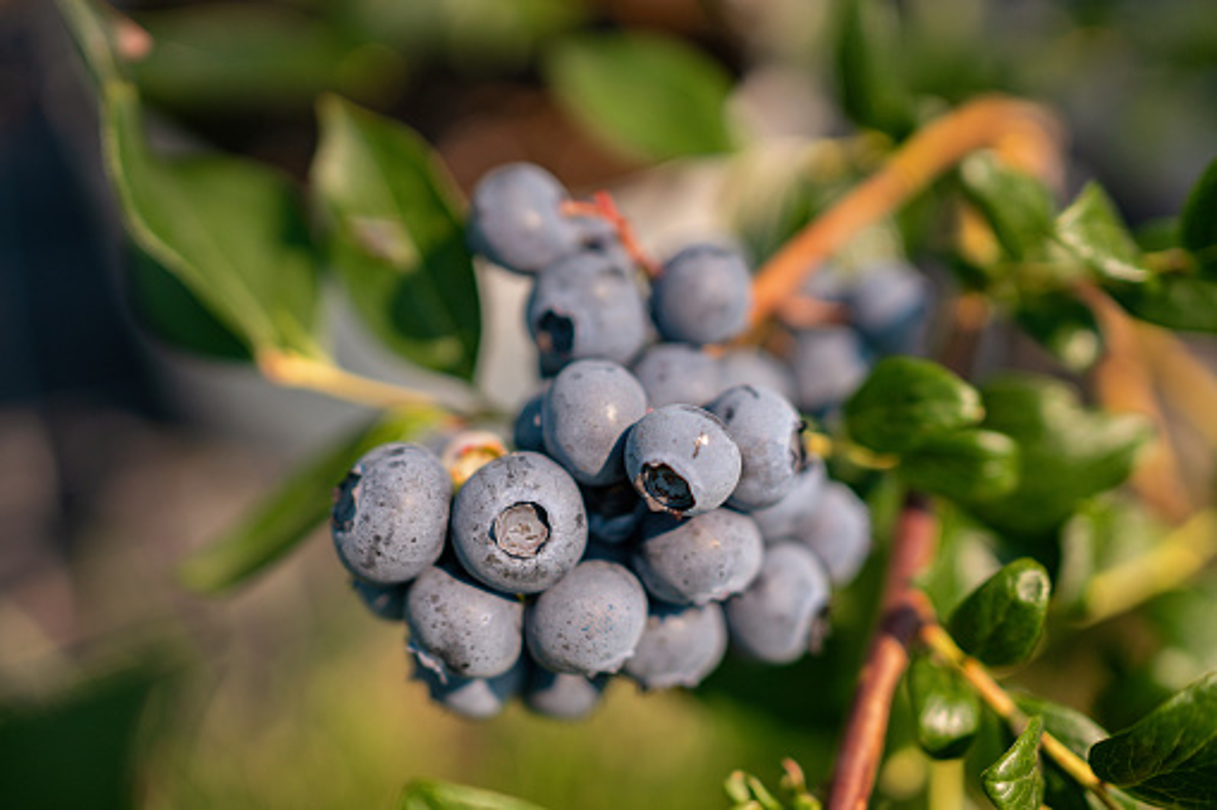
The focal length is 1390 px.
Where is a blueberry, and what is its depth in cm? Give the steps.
Location: (520, 524)
Edges: (498, 588), (541, 455)
Apparent size = √((541 − 498)² + (588 − 455)²) = 140 px
Real size ≈ 1.5 cm
Depth = focal length × real size ÷ apparent size = 1390 × 1.5 ÷ 140 = 14.9 cm
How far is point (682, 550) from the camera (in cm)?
15.2
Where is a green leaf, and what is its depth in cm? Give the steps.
Location: (398, 237)
Edges: (333, 96), (460, 376)
Apparent size = √((460 − 333)² + (376 − 96)²) = 307 px
Real size ≈ 4.6 cm
Depth = focal length × real size ÷ apparent size = 1390 × 4.6 ÷ 307 = 20.8 cm
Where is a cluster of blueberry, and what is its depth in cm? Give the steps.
Location: (615, 481)
Edges: (438, 701), (821, 285)
Apparent size = √((821 − 438)² + (701 − 285)²) = 565 px
Real size ≈ 6.3 cm
Depth = focal length × real size ÷ apparent size = 1390 × 6.3 ÷ 565 = 15.5 cm
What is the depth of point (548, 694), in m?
0.167
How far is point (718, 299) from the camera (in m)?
0.169
